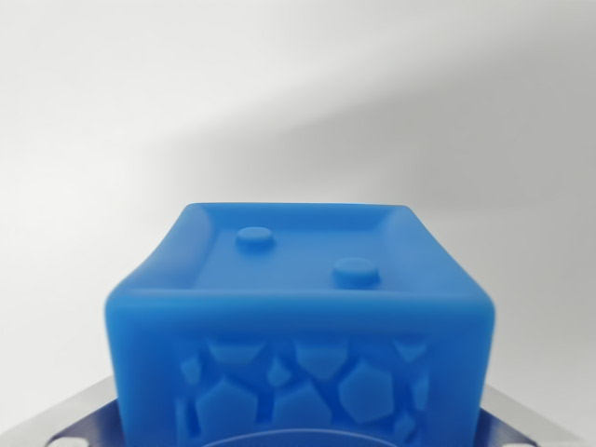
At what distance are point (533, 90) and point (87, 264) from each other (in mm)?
210

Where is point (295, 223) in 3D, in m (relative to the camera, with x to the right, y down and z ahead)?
(-0.002, 0.000, 0.104)

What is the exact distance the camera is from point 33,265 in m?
0.22

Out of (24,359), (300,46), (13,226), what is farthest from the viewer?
(24,359)

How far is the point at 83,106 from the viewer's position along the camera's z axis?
199mm

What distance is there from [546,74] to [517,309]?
10.8 cm

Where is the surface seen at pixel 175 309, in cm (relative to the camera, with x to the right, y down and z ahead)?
(-1.9, 1.2, 6.9)

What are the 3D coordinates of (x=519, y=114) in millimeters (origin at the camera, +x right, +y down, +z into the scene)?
(90, -47, 200)

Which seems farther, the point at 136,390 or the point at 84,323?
the point at 84,323

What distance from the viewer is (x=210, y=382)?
72mm

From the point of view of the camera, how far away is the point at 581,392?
24.2 centimetres

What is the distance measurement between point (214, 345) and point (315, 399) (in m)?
0.02

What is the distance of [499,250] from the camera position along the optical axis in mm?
218

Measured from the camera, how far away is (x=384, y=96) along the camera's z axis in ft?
0.65

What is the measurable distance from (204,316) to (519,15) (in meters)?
0.18

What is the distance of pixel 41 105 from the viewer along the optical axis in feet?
0.65

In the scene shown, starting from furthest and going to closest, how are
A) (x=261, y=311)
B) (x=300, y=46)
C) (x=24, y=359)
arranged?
(x=24, y=359) → (x=300, y=46) → (x=261, y=311)

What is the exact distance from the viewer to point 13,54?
19.2 centimetres

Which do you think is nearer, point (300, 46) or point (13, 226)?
point (300, 46)

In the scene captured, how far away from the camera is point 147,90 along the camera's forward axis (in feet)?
0.65

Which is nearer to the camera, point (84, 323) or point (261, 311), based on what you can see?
point (261, 311)

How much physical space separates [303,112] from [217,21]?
0.160ft
